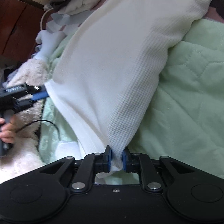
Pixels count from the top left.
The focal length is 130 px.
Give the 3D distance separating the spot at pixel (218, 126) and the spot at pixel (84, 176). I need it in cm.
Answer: 13.0 centimetres
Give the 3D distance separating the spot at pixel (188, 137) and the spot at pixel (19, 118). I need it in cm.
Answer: 41.6 centimetres
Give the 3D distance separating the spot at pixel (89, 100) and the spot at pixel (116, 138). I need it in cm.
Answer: 8.7 centimetres
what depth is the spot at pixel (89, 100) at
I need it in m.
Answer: 0.186 metres
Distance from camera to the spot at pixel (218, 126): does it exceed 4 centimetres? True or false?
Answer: true
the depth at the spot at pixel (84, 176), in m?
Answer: 0.064 metres
